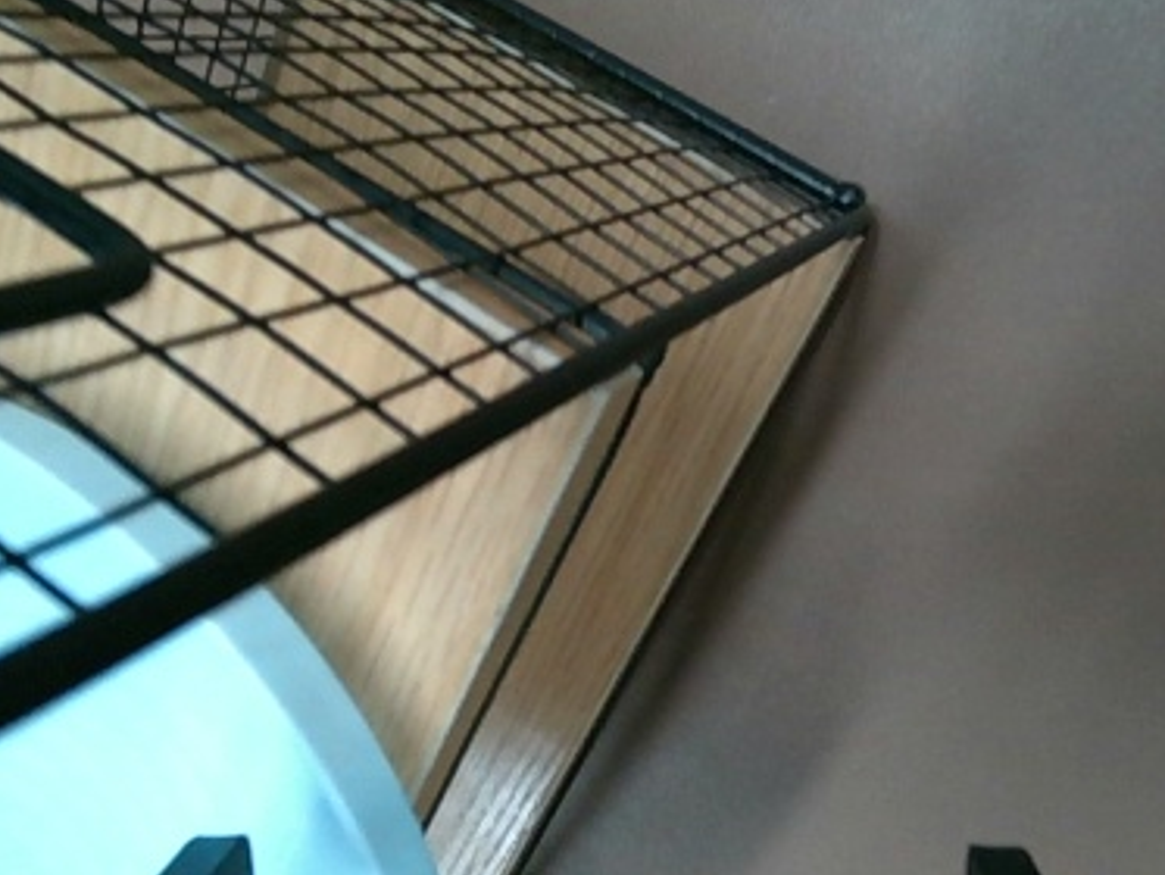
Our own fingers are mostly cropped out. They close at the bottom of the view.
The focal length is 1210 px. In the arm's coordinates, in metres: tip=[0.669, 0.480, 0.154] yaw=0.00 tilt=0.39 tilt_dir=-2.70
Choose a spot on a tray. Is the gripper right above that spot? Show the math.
Tray: at (320, 273)
Going straight down, the gripper lands at: (866, 506)
Error right in the image: about -0.027 m
Error up in the image: about 0.083 m
Image right, in the arm's axes = (cos(yaw), sin(yaw)) = (cos(0.00), sin(0.00)) = (1.000, 0.000)
Image up, in the arm's axes = (-sin(yaw), cos(yaw)) = (0.000, 1.000)
Move = error right * image right + error up * image up = -0.027 * (1.000, 0.000) + 0.083 * (0.000, 1.000) = (-0.027, 0.083) m
New position = tip + move = (0.669, 0.480) + (-0.027, 0.083) = (0.642, 0.563) m
Length of the move = sqrt((-0.027)^2 + 0.083^2) = 0.087 m
Lined up (within 0.02 m)? 0.087 >= 0.02, so no
